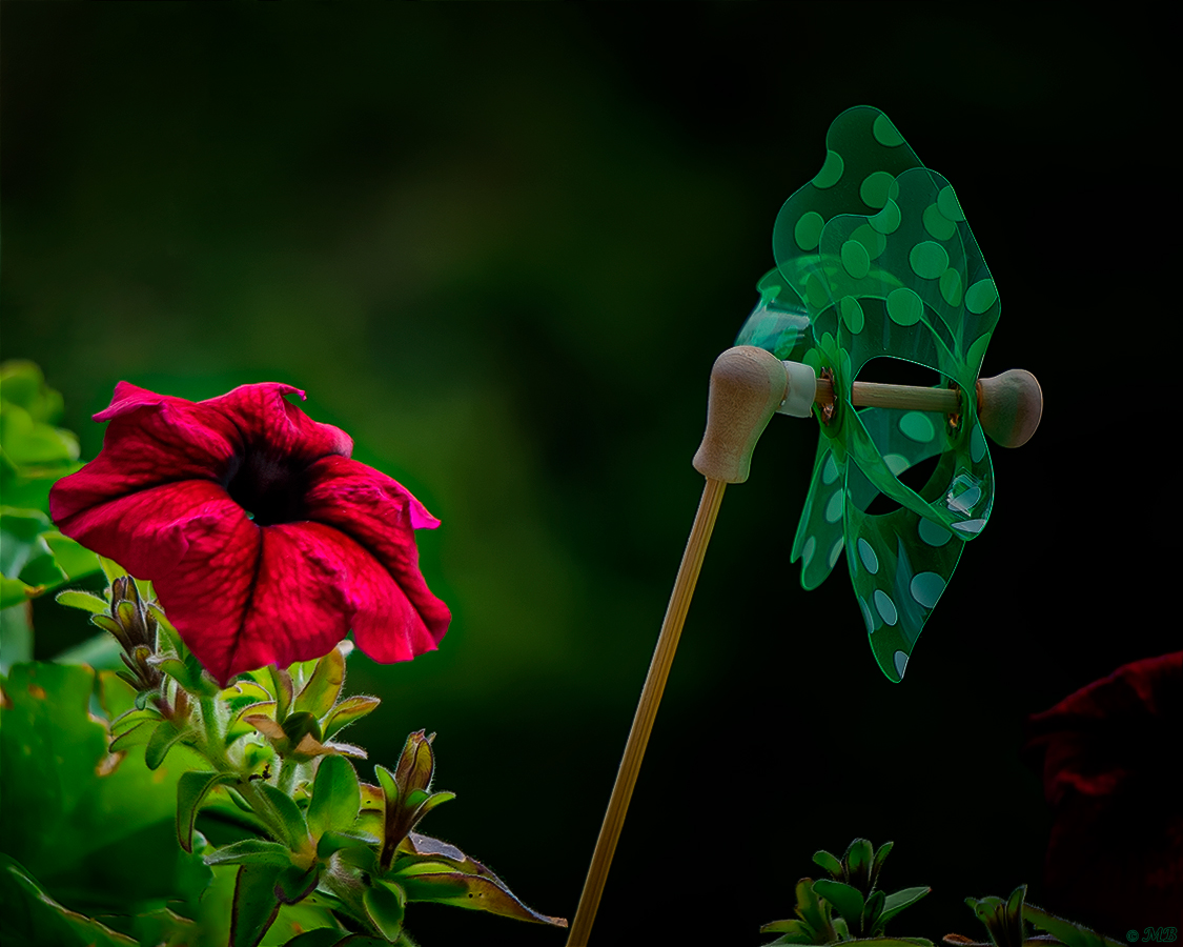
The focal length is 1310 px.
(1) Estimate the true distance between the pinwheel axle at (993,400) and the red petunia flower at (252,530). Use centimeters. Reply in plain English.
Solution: I'd say 15.1 cm.
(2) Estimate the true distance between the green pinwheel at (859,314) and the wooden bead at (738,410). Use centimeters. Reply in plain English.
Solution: I'd say 3.1 cm.
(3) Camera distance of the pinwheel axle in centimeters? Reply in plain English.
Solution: It's roughly 27.2 cm from the lens.
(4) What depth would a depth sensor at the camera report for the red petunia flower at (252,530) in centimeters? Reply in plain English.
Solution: 24.1 cm from the camera.
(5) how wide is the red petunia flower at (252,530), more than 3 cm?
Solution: Yes.
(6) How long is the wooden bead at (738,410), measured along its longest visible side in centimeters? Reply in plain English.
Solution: I'd put the wooden bead at (738,410) at 2.7 cm.
